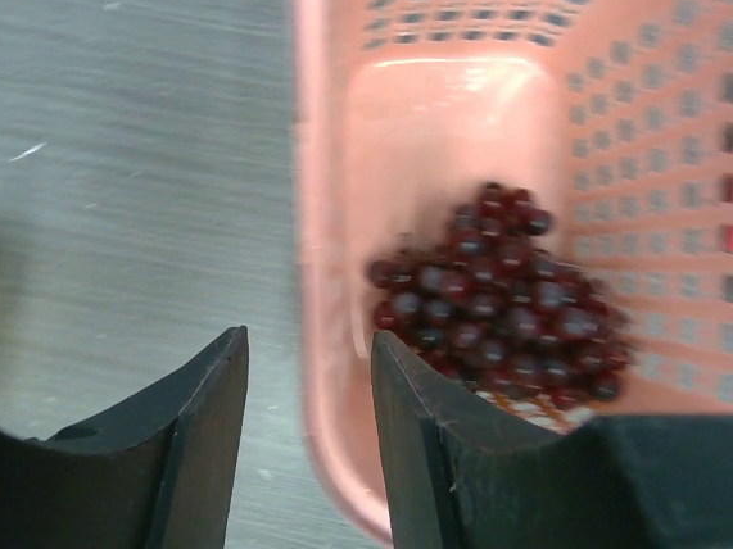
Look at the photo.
Query: How far apart sideways are the gripper tips and the basket at (574, 82), and in what direction in cm?
Result: 17.3 centimeters right.
Query: Along the gripper's pointing direction, would the basket at (574, 82) lie beyond a 30 centimeters advance?
Result: No.
